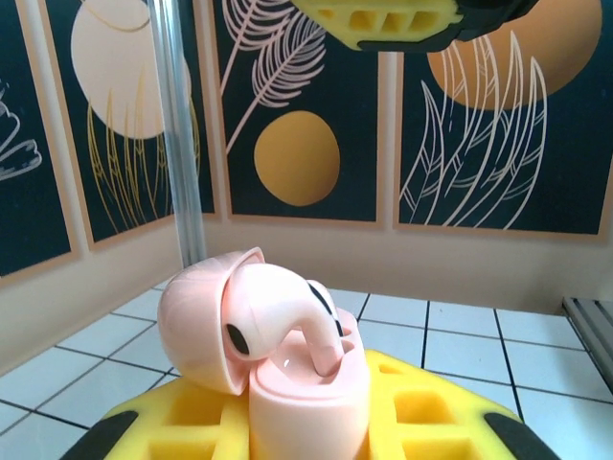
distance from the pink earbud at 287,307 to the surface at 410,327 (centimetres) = 53.5
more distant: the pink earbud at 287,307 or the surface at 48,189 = surface at 48,189
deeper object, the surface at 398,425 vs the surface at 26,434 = surface at 26,434
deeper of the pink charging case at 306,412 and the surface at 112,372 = surface at 112,372
